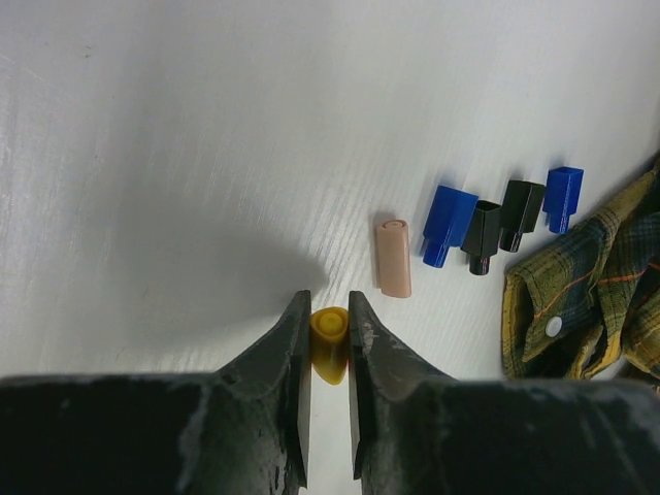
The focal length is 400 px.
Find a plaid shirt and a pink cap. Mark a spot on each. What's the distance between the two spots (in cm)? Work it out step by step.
Plaid shirt: at (594, 278), depth ≈ 23.4 cm
Pink cap: at (393, 231), depth ≈ 15.2 cm
Gap in the image plane ≈ 13.2 cm
Depth gap = 23.4 - 15.2 = 8.2 cm
Total distance = √(gap in the image plane² + depth gap²) = √(13.2² + 8.2²) = 15.5 cm
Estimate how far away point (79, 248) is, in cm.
10.6
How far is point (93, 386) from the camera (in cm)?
3.4
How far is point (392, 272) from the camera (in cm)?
16.0
